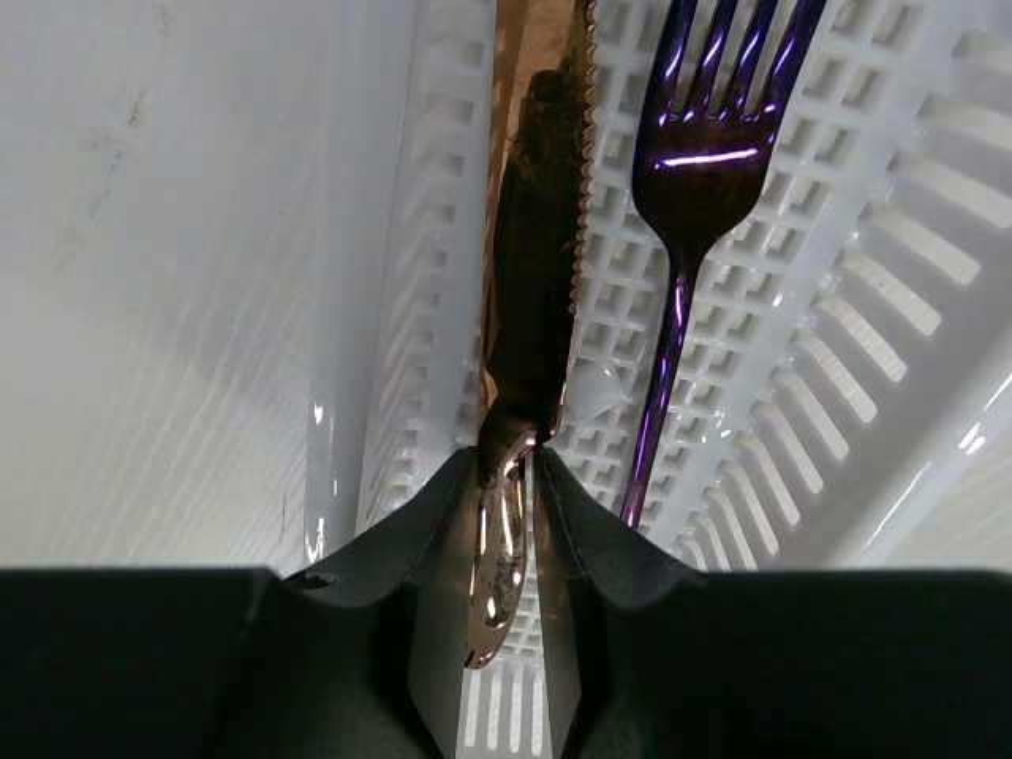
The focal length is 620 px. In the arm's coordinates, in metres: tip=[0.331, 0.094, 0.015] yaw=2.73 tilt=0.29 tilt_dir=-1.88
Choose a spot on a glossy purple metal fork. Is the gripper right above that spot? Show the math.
Glossy purple metal fork: at (704, 149)
Spot straight below the gripper: (502, 460)
Gap right in the image: about 0.036 m
Gap up in the image: about 0.072 m
Image right, in the arm's axes = (cos(yaw), sin(yaw)) = (cos(2.73), sin(2.73)) = (-0.916, 0.400)
Image up, in the arm's axes = (-sin(yaw), cos(yaw)) = (-0.400, -0.916)
Move = gap right * image right + gap up * image up = 0.036 * (-0.916, 0.400) + 0.072 * (-0.400, -0.916) = (-0.062, -0.052) m
New position = tip + move = (0.331, 0.094) + (-0.062, -0.052) = (0.269, 0.042) m
Distance to move = sqrt((-0.062)^2 + (-0.052)^2) = 0.081 m
Lined up (within 0.02 m)? 0.081 >= 0.02, so no
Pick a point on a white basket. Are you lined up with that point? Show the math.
White basket: at (845, 372)
Spot straight below the gripper: (502, 460)
Gap right in the image: about 0.069 m
Gap up in the image: about 0.032 m
Image right, in the arm's axes = (cos(yaw), sin(yaw)) = (cos(2.73), sin(2.73)) = (-0.916, 0.400)
Image up, in the arm's axes = (-sin(yaw), cos(yaw)) = (-0.400, -0.916)
Move = gap right * image right + gap up * image up = 0.069 * (-0.916, 0.400) + 0.032 * (-0.400, -0.916) = (-0.076, -0.002) m
New position = tip + move = (0.331, 0.094) + (-0.076, -0.002) = (0.255, 0.092) m
Distance to move = sqrt((-0.076)^2 + (-0.002)^2) = 0.076 m
Lined up (within 0.02 m)? 0.076 >= 0.02, so no
